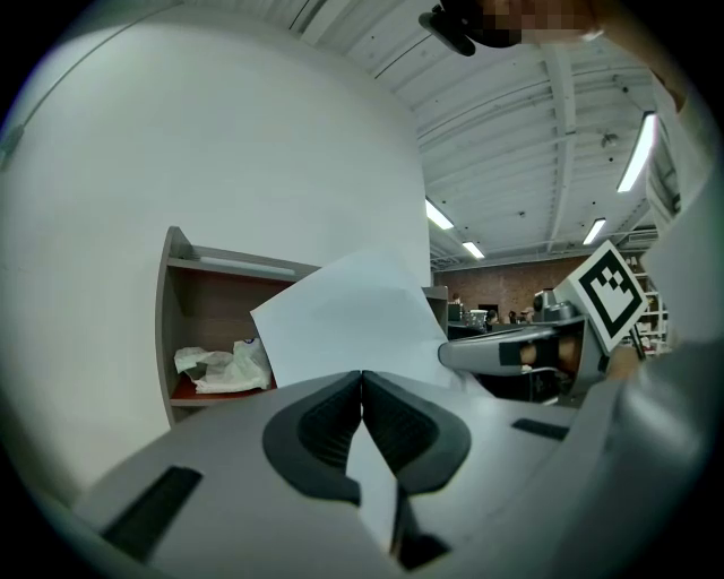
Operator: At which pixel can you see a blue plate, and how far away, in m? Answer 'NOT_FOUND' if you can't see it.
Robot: NOT_FOUND
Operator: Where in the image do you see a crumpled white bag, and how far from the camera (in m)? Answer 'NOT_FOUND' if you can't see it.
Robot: column 227, row 368, 0.217 m
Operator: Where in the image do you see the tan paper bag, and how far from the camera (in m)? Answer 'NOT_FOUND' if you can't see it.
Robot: NOT_FOUND
